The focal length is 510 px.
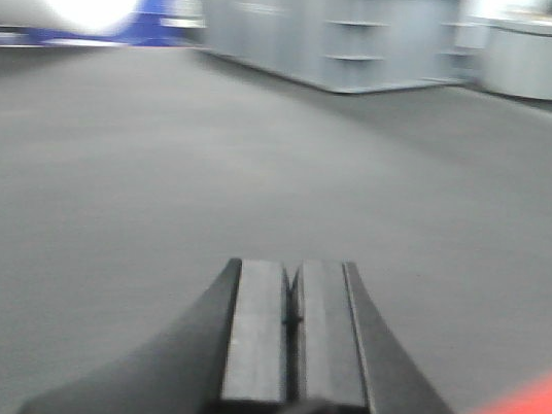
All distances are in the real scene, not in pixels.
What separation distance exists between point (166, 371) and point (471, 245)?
393mm

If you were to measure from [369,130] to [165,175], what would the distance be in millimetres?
329

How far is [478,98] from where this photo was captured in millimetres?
943

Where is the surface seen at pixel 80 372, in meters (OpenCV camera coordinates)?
(-0.097, 0.082, 0.259)

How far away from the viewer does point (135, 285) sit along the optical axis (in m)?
0.33

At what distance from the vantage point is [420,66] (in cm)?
96.1

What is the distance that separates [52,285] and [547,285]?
1.114 ft

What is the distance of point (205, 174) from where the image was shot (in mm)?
524

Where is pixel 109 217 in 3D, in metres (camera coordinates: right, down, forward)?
(-0.136, 0.009, 0.419)

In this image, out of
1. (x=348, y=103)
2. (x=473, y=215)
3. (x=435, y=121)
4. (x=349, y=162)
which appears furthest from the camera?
(x=348, y=103)

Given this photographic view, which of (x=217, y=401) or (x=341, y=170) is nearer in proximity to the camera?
(x=217, y=401)

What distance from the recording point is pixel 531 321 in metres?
0.33

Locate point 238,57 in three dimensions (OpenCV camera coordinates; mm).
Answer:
(-80, -321, 1079)

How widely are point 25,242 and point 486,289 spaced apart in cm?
32.9

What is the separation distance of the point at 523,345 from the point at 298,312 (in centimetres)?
26.5

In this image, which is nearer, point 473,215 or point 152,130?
point 473,215

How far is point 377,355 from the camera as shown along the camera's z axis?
0.08 metres

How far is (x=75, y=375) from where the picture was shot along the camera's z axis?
0.841ft

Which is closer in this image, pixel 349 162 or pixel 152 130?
pixel 349 162

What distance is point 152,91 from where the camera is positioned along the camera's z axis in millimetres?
844

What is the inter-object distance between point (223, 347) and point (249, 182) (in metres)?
0.44

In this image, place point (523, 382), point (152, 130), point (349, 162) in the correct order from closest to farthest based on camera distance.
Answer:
point (523, 382)
point (349, 162)
point (152, 130)

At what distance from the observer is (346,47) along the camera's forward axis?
0.87 m
